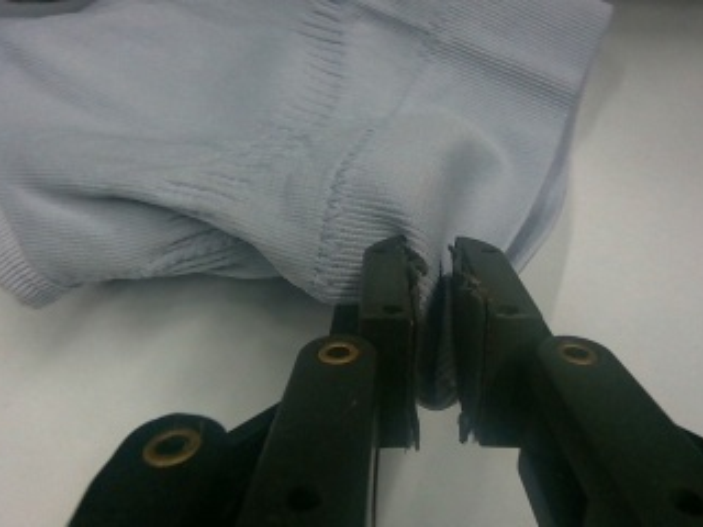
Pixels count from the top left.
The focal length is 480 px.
Prompt: Of the two, the point at (603, 361) and the ribbed fabric at (249, 141), which one is farther back? Don't guess: give "unknown" if it isn't shown.
Response: The ribbed fabric at (249, 141).

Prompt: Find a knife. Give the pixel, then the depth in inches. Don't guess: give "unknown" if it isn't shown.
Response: unknown

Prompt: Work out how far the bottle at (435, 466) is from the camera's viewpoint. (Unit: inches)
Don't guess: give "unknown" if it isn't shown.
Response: unknown

Prompt: Depth estimate for the point at (416, 159), please. (Unit: inches)
Response: 4.8 inches.

